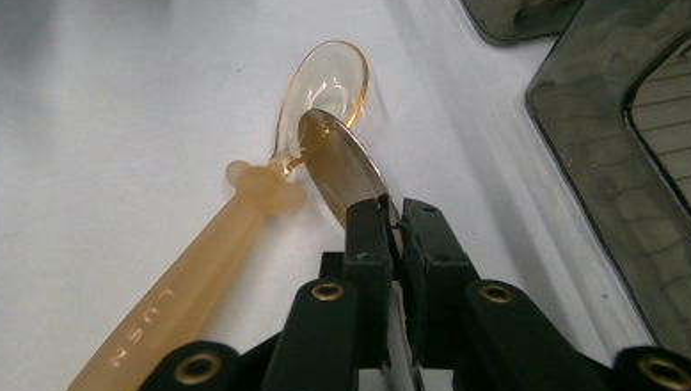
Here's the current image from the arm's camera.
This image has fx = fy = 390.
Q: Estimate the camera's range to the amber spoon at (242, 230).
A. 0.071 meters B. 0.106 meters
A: B
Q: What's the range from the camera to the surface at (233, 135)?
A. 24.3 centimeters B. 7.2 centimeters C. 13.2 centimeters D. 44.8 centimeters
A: C
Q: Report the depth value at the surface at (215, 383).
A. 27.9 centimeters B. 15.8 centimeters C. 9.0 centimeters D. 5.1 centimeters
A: D
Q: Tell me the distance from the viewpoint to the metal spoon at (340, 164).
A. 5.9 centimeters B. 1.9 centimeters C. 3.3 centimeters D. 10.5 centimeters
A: D
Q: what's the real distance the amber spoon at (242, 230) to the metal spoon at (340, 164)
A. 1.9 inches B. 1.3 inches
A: B
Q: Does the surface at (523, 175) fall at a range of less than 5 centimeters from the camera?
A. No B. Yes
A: A
